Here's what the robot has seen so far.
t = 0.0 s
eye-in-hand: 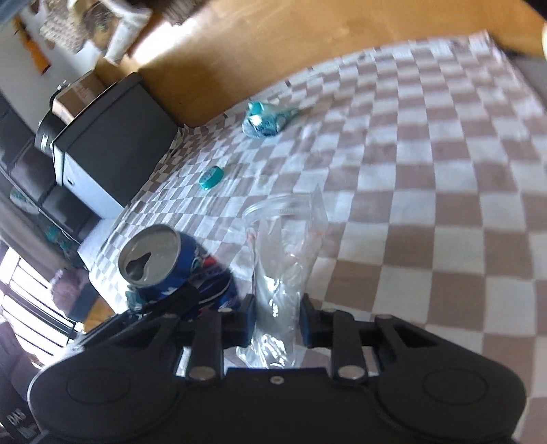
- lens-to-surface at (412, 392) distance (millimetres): 45
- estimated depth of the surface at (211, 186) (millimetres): 436
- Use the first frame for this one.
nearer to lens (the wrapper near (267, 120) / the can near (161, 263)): can
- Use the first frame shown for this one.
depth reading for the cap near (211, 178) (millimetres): 431
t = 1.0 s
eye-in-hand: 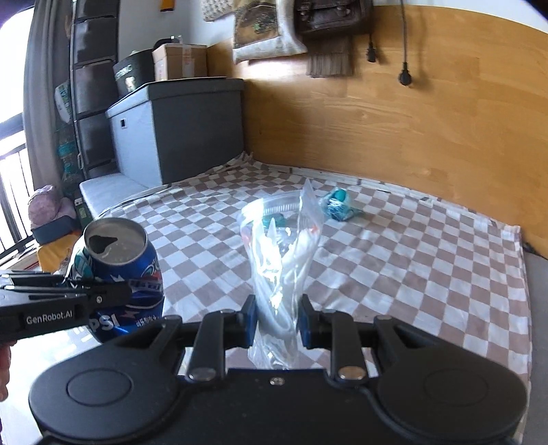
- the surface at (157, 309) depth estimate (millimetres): 202
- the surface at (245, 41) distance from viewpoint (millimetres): 606
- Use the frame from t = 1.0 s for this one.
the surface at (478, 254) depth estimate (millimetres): 399
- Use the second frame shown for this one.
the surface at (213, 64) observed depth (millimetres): 876
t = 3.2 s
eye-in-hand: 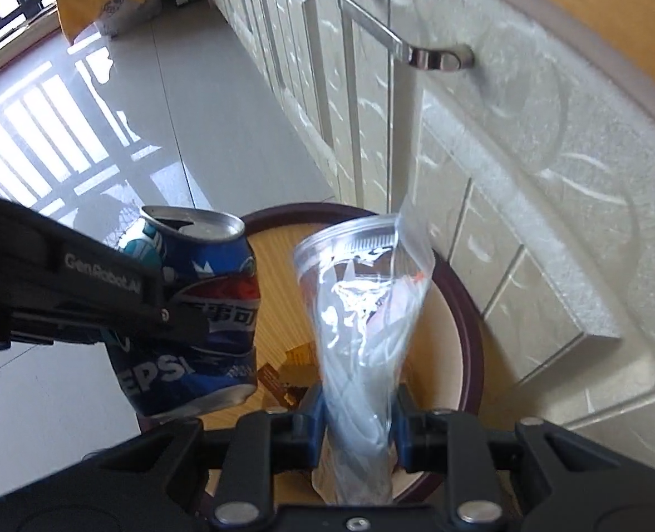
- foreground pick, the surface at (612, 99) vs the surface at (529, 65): surface at (612, 99)
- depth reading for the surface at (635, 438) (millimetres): 138
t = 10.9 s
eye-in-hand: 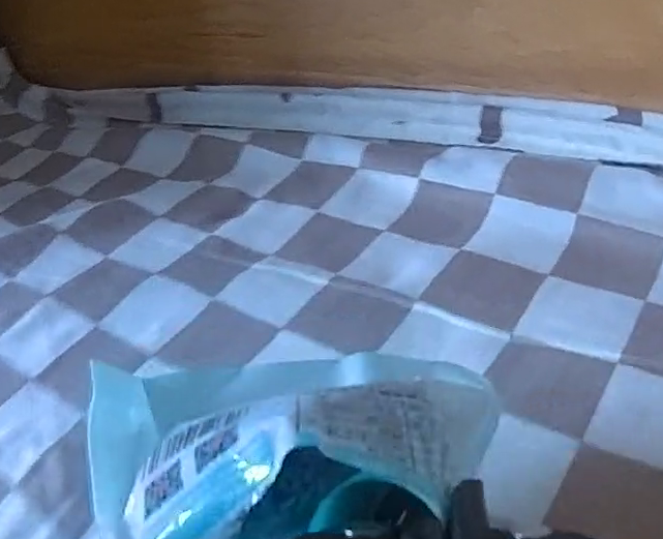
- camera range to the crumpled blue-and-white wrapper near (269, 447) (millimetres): 121
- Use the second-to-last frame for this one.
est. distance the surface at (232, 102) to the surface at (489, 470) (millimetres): 873
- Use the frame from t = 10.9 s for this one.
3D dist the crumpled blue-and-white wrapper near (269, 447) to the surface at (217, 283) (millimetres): 208
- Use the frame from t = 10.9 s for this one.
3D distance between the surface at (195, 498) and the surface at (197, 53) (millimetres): 407
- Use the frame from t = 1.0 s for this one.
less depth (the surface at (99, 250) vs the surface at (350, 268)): surface at (99, 250)
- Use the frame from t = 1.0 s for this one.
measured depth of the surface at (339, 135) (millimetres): 678
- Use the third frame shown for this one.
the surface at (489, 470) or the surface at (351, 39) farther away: surface at (351, 39)
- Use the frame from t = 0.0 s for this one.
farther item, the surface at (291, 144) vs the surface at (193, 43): surface at (193, 43)
